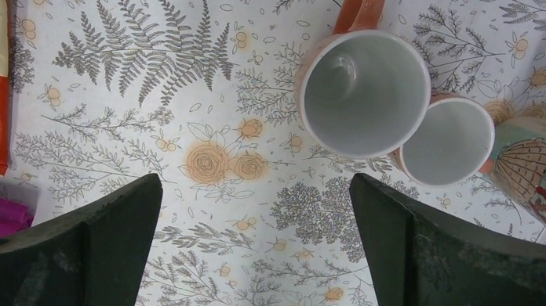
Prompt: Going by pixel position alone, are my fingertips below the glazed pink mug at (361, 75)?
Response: Yes.

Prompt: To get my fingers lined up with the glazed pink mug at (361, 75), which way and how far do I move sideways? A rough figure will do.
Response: 93 mm to the right.

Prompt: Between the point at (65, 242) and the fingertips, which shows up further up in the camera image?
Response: The fingertips.

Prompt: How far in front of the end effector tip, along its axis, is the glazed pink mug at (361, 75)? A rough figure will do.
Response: 154 mm.

